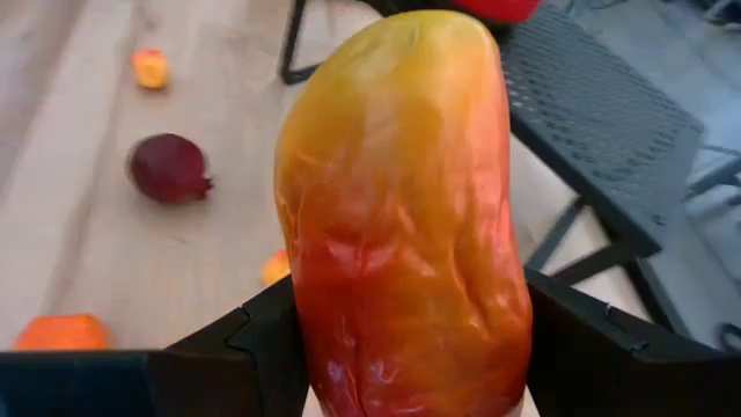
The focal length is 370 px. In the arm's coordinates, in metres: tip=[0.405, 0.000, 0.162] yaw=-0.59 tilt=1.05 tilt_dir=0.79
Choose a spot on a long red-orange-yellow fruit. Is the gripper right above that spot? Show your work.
Long red-orange-yellow fruit: at (400, 220)
Going straight down, the gripper lands at: (407, 274)
Offset right in the image ≈ -0.019 m
Offset up in the image ≈ -0.013 m, after correcting for the viewing angle (in raw pixels, the point is above the landing spot)
Image right, in the arm's axes = (cos(yaw), sin(yaw)) = (cos(-0.59), sin(-0.59)) = (0.831, -0.556)
Image up, in the arm's axes = (-sin(yaw), cos(yaw)) = (0.556, 0.831)
Move = offset right * image right + offset up * image up = -0.019 * (0.831, -0.556) + (-0.013) * (0.556, 0.831) = (-0.023, 0.000) m
Goal = tip + move = (0.405, 0.000) + (-0.023, 0.000) = (0.382, 0.000) m
Distance to move = sqrt((-0.023)^2 + 0.000^2) = 0.023 m
Lined up (within 0.02 m)? 0.023 >= 0.02, so no
